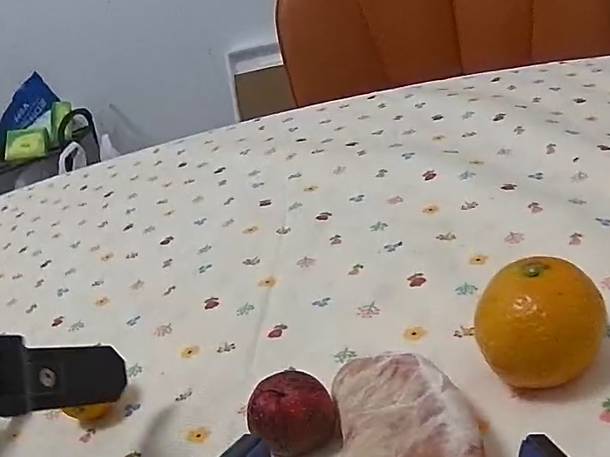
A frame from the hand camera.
> Considering only the image's vertical axis, to reach the dark red fruit at (289, 413), which way does the larger orange at (540, 322) need to move?
Down
> Does the larger orange at (540, 322) measure more than 7 centimetres in width?
No
> For the larger orange at (540, 322), the stationary target, which direction must the dark red fruit at (289, 413) be moved horizontally in the image?
Right
